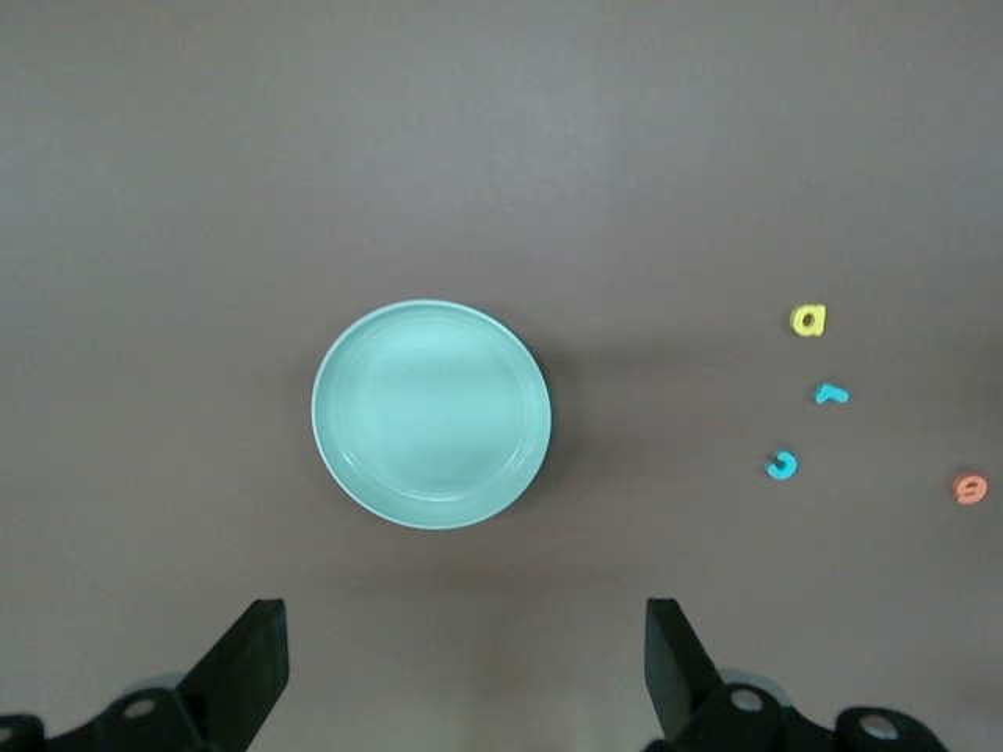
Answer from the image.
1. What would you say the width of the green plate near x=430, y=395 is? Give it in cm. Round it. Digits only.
20
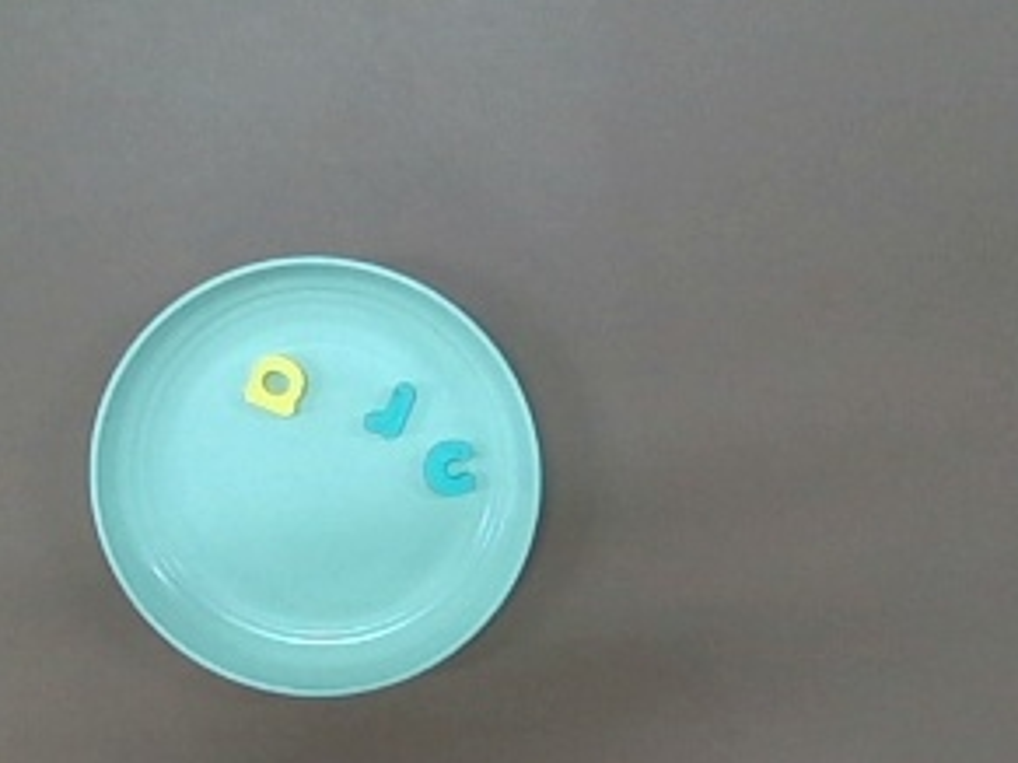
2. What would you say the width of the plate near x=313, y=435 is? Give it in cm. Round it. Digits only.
20
